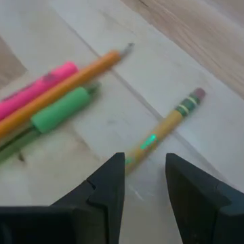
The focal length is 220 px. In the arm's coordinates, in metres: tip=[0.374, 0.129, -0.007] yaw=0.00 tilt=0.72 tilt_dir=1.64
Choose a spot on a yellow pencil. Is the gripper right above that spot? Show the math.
Yellow pencil: pixel (168, 125)
Spot straight below the gripper: (145, 164)
Offset right in the image ≈ 0.014 m
Offset up in the image ≈ 0.022 m
Image right, in the arm's axes = (cos(yaw), sin(yaw)) = (cos(0.00), sin(0.00)) = (1.000, 0.000)
Image up, in the arm's axes = (-sin(yaw), cos(yaw)) = (0.000, 1.000)
Move = offset right * image right + offset up * image up = 0.014 * (1.000, 0.000) + 0.022 * (0.000, 1.000) = (0.014, 0.022) m
Target = tip + move = (0.374, 0.129) + (0.014, 0.022) = (0.388, 0.151) m
Distance to move = sqrt(0.014^2 + 0.022^2) = 0.026 m
Lined up (within 0.02 m)? 0.026 >= 0.02, so no
